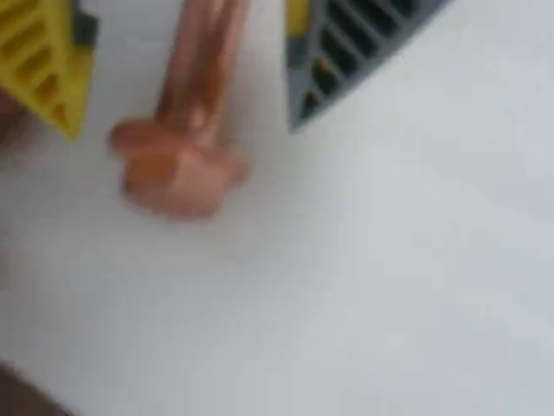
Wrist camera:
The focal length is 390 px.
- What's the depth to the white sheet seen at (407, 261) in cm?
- 13.6 centimeters.
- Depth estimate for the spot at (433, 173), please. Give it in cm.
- 13.2 centimeters.
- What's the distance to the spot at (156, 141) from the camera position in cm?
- 10.1 centimeters.
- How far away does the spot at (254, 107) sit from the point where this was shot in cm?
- 12.5 centimeters.
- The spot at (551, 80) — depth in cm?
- 13.0 centimeters.
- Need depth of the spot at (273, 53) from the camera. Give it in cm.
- 12.3 centimeters.
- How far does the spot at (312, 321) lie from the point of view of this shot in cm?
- 13.6 centimeters.
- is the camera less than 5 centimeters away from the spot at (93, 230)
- No.
